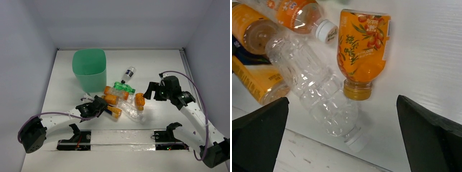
(1) I'd like the distance from the camera to the surface at [347, 150]. (in metres) Answer in JSON.
Solution: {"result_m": 0.344}
(2) Please determine how far apart the surface at [254, 120] and the surface at [252, 151] are. (in metres) Answer in JSON.
Solution: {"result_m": 0.015}
(3) Is it the surface at [237, 86] or the surface at [252, 151] that's farther from the camera? Answer in JSON.
Solution: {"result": "surface at [237, 86]"}
(4) Which is farther away in this picture, the surface at [336, 130] or the surface at [254, 120]? Answer in JSON.
Solution: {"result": "surface at [336, 130]"}
(5) Give me the depth of the surface at [259, 114]. (in metres) Answer in JSON.
Solution: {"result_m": 0.107}
(6) How far is the surface at [448, 87] from me, looking through this camera (metres)? Answer in JSON.
Solution: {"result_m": 0.244}
(7) Give the 3D distance separating the surface at [336, 130] and the surface at [448, 87]. (in metres) Answer in JSON.
Solution: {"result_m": 0.159}
(8) How far would I have to move to get from the surface at [259, 114] to the surface at [347, 150] in a straight line (metres)? Answer in JSON.
Solution: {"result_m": 0.260}
